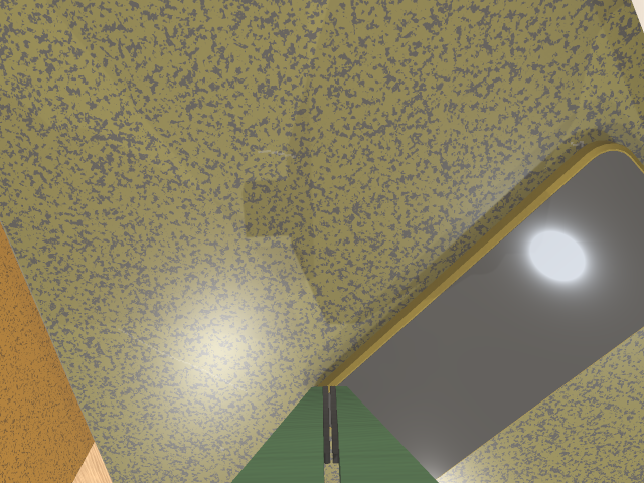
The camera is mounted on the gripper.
Prompt: What's the distance from my viewpoint to pixel (454, 472)?
A. 214 millimeters B. 116 millimeters
Response: A

Prompt: What's the depth of the phone at (511, 313) in this frame?
A. 767 millimeters B. 360 millimeters C. 80 millimeters D. 169 millimeters
Response: D

Prompt: How far off is pixel (527, 340) from whoever took this picture?
A. 292 millimeters B. 174 millimeters
Response: B

Prompt: Need depth of pixel (185, 200) from the camera.
A. 90 millimeters B. 157 millimeters C. 52 millimeters
Response: B

Prompt: What's the as-the-crow-flies distance from the phone at (511, 313) to pixel (454, 472)?
A. 93 millimeters B. 62 millimeters
Response: A

Prompt: How far apart are pixel (527, 340) and pixel (185, 200) in real space, point to point?
A. 48 millimeters B. 68 millimeters C. 136 millimeters D. 96 millimeters
Response: C

Prompt: From where this photo was taken, how far away is pixel (346, 287)?
A. 27 millimeters B. 173 millimeters C. 51 millimeters D. 93 millimeters
Response: B

